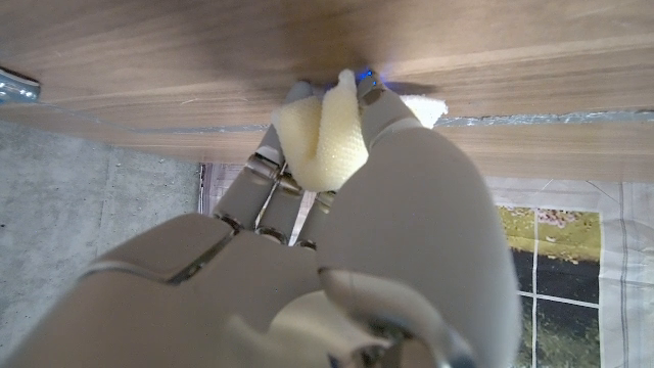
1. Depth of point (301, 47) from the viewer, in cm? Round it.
About 11 centimeters.
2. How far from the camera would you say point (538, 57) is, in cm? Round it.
About 10 centimeters from the camera.
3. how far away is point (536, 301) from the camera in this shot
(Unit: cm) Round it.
It's about 35 centimeters away.
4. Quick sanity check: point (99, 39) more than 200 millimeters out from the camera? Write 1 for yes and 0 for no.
0
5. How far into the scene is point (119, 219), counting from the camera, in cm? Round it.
Its depth is about 47 centimeters.
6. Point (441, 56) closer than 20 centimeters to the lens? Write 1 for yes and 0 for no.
1
